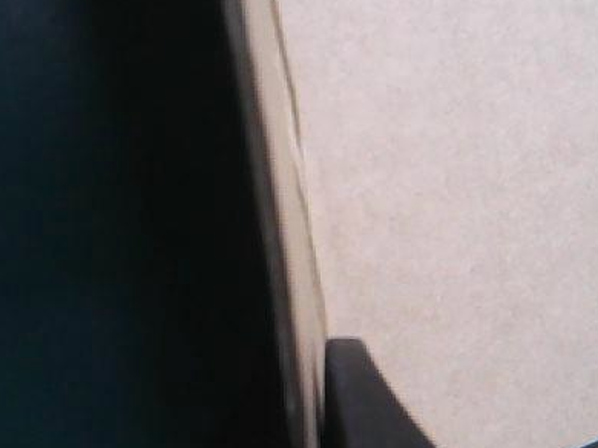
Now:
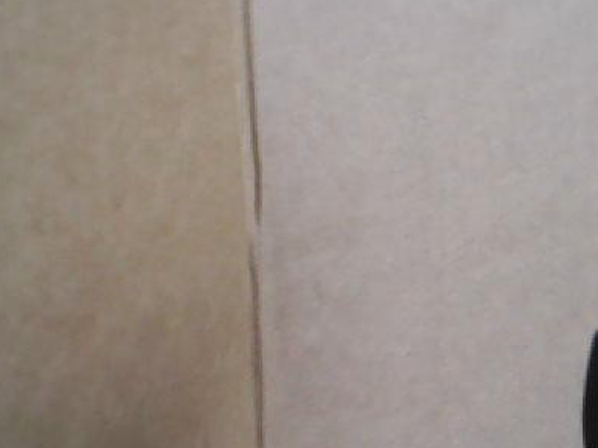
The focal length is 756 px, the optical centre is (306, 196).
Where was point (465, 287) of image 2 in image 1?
[530, 201]
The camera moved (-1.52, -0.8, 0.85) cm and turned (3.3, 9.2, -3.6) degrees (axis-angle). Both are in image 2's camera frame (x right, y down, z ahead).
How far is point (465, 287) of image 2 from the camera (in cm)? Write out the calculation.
Match in image 1: (530, 201)
Lens distortion: small
Without the rotation = (530, 201) rotated by (-3.3, -9.2, 3.6) degrees = (401, 254)
Disparity in x = 401 − 465 = -64 px
Pixels from centre = 401 − 306 = 95 px
Depth = (focal length × move right − pixels from centre × move ahead) ÷ disparity = (756 × (-1.52) − 95 × 0.85) ÷ (-64) = (-1149.12 − 80.75) ÷ (-64) = -1229.87 ÷ (-64) = 19.2 cm
